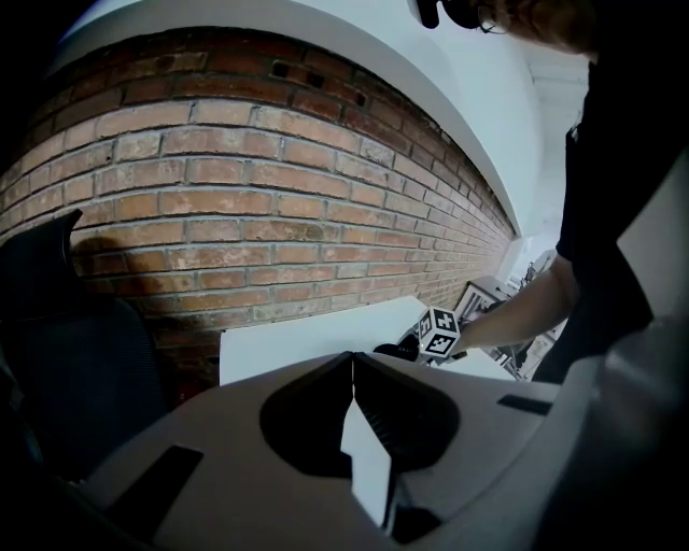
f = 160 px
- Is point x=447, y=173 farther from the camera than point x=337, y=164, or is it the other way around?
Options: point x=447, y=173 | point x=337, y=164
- point x=447, y=173
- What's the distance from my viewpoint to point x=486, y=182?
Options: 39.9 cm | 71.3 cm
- 71.3 cm
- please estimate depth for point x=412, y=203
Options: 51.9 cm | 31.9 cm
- 51.9 cm
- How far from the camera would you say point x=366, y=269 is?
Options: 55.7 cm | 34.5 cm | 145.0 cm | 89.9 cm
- 55.7 cm
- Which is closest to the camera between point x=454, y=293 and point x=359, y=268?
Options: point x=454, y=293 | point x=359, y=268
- point x=359, y=268
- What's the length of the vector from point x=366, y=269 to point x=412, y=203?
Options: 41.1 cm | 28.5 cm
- 28.5 cm
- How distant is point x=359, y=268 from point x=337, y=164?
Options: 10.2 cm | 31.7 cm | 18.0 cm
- 31.7 cm
